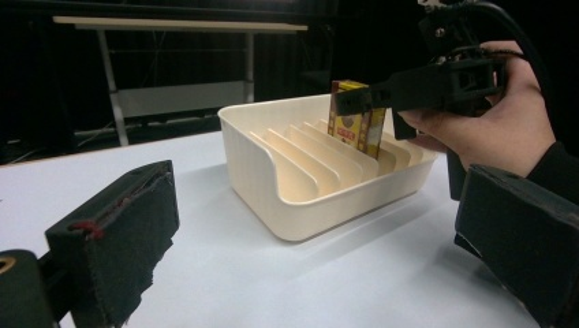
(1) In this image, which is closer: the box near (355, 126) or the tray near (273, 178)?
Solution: the tray
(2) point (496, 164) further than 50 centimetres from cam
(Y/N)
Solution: N
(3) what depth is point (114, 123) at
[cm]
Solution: 191 centimetres
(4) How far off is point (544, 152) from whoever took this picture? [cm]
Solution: 18 centimetres
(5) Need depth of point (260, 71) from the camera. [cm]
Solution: 244 centimetres
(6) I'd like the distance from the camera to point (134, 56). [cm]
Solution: 169 centimetres
